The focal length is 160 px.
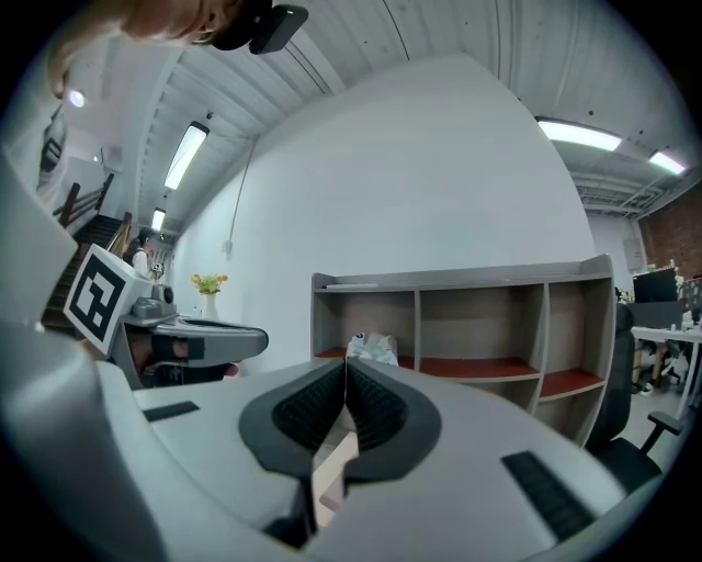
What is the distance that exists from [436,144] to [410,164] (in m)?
0.14

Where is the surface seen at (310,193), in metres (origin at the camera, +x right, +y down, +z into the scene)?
(-0.198, -0.432, 0.779)

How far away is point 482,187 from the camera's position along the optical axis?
1.393 feet

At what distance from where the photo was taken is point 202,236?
165.1 centimetres

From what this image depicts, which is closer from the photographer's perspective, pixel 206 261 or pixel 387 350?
pixel 387 350

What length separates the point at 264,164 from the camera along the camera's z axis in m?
1.10

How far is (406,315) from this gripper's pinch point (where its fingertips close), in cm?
43.9

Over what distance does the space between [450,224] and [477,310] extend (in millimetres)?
276

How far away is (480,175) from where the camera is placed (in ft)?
1.40

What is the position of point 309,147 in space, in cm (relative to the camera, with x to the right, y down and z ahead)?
(-24.8, -80.9, 85.5)

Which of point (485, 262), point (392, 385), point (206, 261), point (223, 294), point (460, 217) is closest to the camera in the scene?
point (392, 385)

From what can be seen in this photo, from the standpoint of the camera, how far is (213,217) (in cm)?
151.5

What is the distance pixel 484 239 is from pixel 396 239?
11.05 inches

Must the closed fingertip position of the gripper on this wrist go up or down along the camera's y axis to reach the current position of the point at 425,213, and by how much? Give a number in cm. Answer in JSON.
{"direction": "up", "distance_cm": 27.2}

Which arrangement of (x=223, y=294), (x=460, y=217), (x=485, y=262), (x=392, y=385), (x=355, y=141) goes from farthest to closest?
(x=223, y=294), (x=355, y=141), (x=460, y=217), (x=485, y=262), (x=392, y=385)

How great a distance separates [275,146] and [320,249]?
1.13 metres

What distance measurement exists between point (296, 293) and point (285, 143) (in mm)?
1162

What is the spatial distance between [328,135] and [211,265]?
151.1 centimetres

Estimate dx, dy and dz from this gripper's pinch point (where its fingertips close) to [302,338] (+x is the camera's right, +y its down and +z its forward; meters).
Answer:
(-0.205, 0.213, 0.590)

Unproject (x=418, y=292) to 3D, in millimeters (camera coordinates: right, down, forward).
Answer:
(161, 33, 373)

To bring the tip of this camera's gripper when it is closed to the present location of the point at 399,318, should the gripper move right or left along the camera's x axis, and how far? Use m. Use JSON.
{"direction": "right", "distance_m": 0.165}

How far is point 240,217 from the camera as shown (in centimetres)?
112.9

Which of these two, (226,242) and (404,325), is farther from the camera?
(226,242)

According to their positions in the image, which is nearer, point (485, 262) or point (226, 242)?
point (485, 262)

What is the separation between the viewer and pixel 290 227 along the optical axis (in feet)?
2.68

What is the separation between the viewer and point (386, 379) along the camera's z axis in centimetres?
7.7

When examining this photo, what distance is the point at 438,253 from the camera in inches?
18.90
